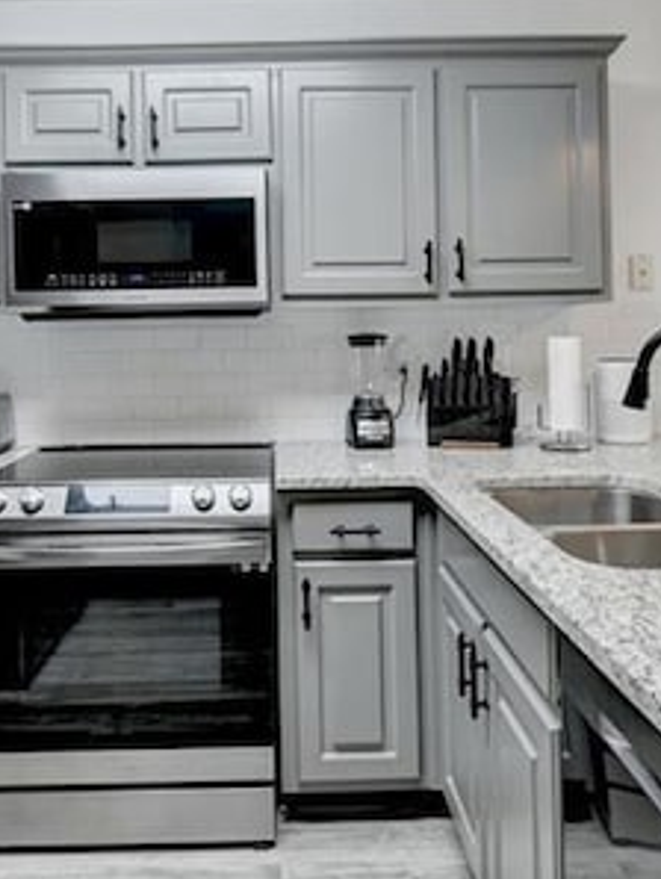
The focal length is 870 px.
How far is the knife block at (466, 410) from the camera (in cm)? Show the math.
Endpoints: (425, 410), (517, 410)
Actual span ≈ 29.0 cm
Span in the image = 517 - 425 = 92 px
Distance = focal length * actual span / span in the image = 870 * 29.0 / 92 = 274.2 cm
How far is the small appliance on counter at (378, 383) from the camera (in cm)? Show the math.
Endpoints: (376, 332), (374, 450)
Actual span ≈ 37.7 cm
Span in the image = sqrt((376 - 374)^2 + (450 - 332)^2) = 118 px
Distance = focal length * actual span / span in the image = 870 * 37.7 / 118 = 278.0 cm
